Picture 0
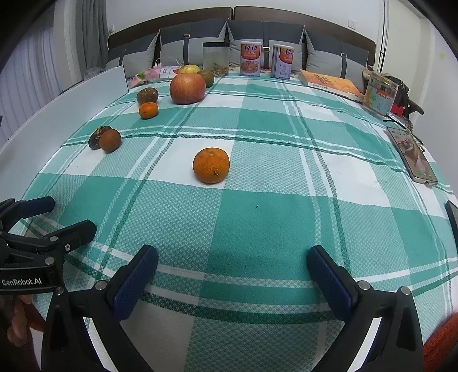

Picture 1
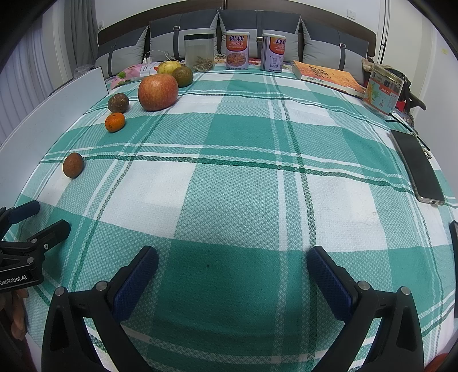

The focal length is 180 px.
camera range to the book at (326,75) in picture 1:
0.36 metres
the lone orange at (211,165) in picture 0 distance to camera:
0.14 metres
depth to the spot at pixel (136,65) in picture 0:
1.01 metres
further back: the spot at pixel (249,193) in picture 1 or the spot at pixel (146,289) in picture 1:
The spot at pixel (249,193) in picture 1
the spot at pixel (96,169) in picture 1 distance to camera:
0.16 metres
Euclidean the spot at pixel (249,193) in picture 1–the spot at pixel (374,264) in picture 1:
0.12 metres
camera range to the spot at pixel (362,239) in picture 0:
0.11 metres
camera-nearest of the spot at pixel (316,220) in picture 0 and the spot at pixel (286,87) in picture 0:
The spot at pixel (316,220) in picture 0
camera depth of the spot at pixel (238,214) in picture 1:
0.13 metres
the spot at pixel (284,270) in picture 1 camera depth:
0.10 metres
